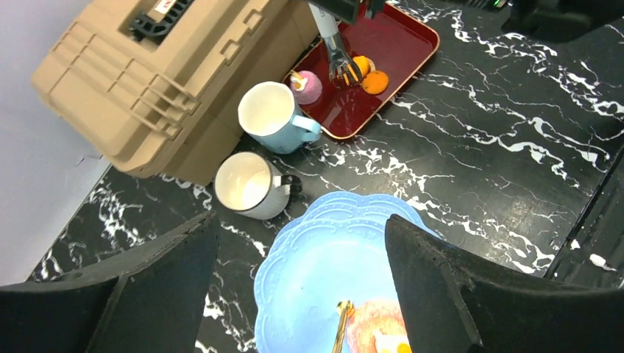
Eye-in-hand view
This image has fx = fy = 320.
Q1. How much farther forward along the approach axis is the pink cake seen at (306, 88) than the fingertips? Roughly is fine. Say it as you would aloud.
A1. Three hundred seventy-three millimetres.

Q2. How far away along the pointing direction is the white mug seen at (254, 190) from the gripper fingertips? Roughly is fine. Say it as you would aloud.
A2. One hundred eighty-five millimetres.

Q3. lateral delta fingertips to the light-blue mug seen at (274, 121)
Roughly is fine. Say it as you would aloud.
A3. Forty-two millimetres to the left.

